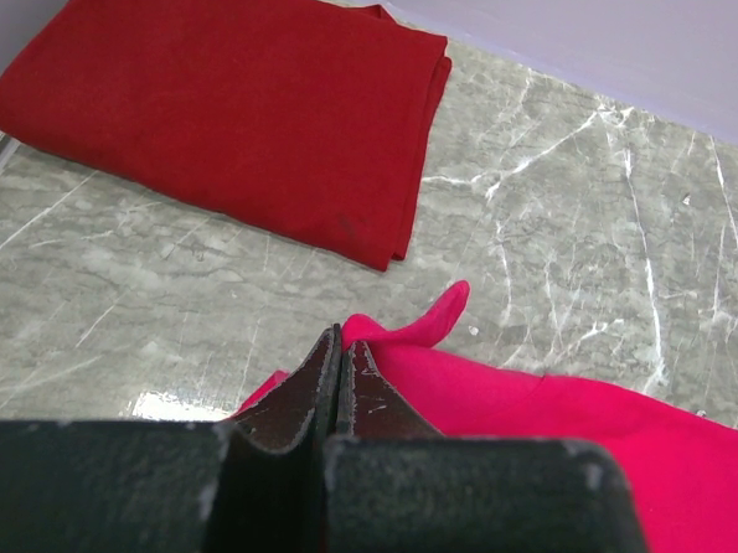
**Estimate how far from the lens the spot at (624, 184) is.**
Roughly 42.1 cm.

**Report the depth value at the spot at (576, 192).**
It's about 40.4 cm away.

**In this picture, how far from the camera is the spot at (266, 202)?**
Approximately 31.2 cm.

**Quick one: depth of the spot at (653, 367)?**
Roughly 35.2 cm from the viewpoint.

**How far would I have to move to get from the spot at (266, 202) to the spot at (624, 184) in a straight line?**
~30.9 cm

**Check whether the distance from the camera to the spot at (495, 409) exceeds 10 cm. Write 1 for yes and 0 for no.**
1

